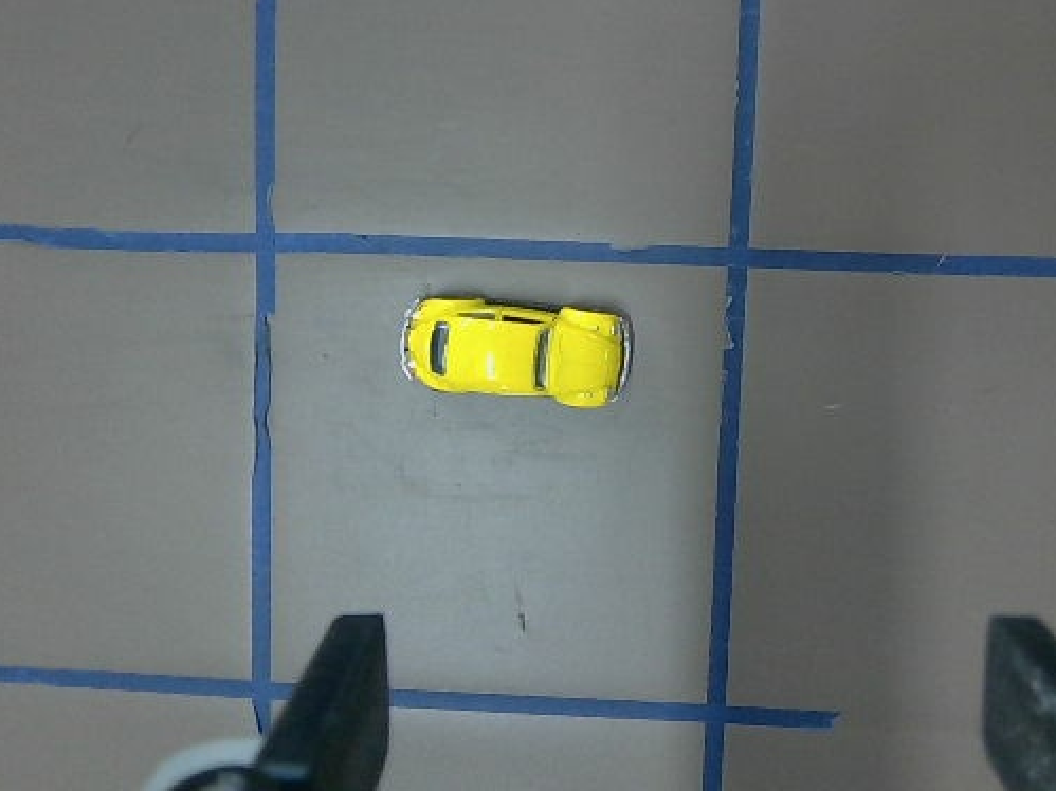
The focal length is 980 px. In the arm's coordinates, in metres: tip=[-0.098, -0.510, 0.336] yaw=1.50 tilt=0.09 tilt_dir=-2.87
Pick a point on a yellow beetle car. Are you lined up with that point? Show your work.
Yellow beetle car: pixel (466, 345)
Going straight down, the gripper lands at: (653, 382)
Offset right in the image ≈ -0.089 m
Offset up in the image ≈ 0.024 m
Image right, in the arm's axes = (cos(yaw), sin(yaw)) = (cos(1.50), sin(1.50)) = (0.071, 0.997)
Image up, in the arm's axes = (-sin(yaw), cos(yaw)) = (-0.997, 0.071)
Move = offset right · image right + offset up · image up = -0.089 · (0.071, 0.997) + 0.024 · (-0.997, 0.071) = (-0.030, -0.087) m
Goal = tip + move = (-0.098, -0.510) + (-0.030, -0.087) = (-0.128, -0.597) m
Length of the move = √((-0.030)² + (-0.087)²) = 0.092 m
Lined up (within 0.02 m)? 0.092 ≥ 0.02, so no
